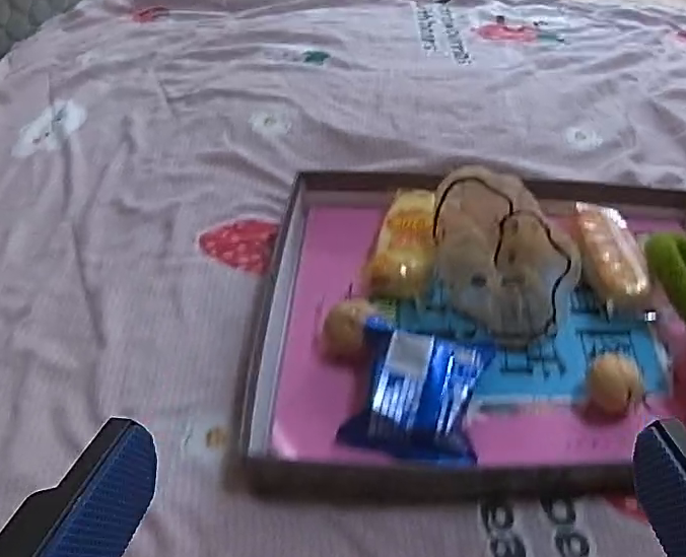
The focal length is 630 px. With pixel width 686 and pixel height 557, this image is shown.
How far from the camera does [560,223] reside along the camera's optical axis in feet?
1.433

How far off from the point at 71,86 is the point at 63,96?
0.067 feet

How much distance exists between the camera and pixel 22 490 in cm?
27.8

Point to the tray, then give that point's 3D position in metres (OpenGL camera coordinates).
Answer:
(268, 326), at (-0.042, -0.027, -0.350)

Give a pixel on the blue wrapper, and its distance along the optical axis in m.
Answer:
[414,392], 0.307 m

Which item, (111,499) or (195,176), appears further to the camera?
(195,176)

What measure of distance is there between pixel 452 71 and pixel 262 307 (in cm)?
37.0

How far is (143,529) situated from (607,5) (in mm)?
893

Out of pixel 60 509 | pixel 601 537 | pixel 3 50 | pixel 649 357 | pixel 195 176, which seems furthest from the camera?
pixel 3 50

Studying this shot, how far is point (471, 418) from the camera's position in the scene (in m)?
0.324

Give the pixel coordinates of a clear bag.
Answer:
(500, 255)

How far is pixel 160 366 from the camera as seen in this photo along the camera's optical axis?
13.80 inches

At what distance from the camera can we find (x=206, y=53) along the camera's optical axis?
25.35 inches

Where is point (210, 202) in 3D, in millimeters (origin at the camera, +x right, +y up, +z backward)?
(-100, 56, -460)

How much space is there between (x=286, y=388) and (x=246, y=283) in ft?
0.303

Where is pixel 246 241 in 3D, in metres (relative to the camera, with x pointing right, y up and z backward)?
(-0.068, 0.025, -0.435)

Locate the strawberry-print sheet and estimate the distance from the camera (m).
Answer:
(106,184), 0.477 m

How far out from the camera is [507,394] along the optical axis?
334mm

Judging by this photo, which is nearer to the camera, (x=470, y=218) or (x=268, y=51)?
(x=470, y=218)

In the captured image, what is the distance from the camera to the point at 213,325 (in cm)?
37.6

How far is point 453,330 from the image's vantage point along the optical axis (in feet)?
1.210
